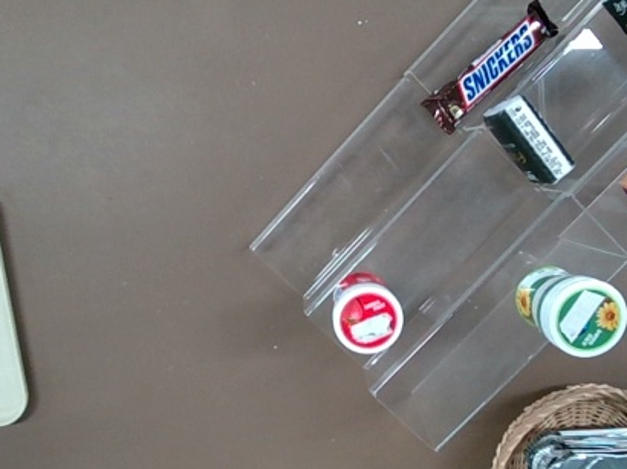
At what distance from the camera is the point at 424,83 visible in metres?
0.598

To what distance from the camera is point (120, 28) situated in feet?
1.991

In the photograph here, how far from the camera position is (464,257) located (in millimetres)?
619

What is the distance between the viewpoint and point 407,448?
645 mm

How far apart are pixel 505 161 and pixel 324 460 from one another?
1.214ft

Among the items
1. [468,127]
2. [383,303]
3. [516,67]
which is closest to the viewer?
[383,303]

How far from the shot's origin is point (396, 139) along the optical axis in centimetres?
60.7

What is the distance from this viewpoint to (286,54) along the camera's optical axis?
0.603 m

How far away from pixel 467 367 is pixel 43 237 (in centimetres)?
45.4

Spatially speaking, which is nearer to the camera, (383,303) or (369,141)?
(383,303)

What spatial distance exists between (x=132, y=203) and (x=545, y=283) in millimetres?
410

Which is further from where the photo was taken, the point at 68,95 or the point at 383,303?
the point at 68,95

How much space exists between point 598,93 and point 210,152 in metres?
0.385

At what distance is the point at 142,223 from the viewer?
24.74 inches

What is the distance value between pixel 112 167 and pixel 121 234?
6.8cm

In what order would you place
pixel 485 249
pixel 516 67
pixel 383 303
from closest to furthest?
pixel 383 303 → pixel 516 67 → pixel 485 249

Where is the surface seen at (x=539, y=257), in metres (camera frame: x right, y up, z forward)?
(0.220, -0.022, 0.583)

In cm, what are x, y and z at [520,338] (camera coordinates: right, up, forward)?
(20.6, -10.3, 58.9)

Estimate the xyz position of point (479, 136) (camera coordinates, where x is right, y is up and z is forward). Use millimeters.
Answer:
(162, 96, 595)

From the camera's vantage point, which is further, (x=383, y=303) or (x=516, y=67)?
(x=516, y=67)

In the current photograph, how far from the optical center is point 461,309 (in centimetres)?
60.6

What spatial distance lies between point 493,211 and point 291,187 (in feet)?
0.679

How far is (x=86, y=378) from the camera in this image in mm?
650
